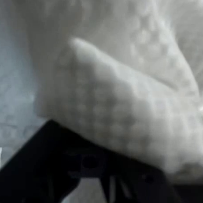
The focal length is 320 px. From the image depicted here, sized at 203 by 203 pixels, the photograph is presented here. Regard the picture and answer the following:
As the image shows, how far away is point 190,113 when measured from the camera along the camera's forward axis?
0.340 feet

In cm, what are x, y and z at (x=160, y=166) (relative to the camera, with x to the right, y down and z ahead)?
(1.7, 1.9, 9.6)

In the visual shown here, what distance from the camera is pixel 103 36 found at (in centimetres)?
10.6

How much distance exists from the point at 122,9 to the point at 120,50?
0.013m

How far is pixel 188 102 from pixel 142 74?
0.018 meters

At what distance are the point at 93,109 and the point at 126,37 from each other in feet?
0.086

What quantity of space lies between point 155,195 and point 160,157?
0.016 meters

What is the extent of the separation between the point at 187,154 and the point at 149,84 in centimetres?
2.4

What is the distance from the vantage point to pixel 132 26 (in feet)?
0.345

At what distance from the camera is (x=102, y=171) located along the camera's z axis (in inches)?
4.45

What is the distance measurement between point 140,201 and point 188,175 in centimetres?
2.6

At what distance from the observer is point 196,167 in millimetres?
100

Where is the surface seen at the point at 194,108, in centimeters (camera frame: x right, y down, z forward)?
(3.1, 0.2, 10.8)

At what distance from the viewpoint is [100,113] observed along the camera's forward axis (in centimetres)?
10.3

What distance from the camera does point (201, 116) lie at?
0.350 ft

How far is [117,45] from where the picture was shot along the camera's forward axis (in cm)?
10.7

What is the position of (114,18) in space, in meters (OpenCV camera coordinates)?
(0.004, -0.027, 0.105)

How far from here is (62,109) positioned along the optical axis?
0.362ft
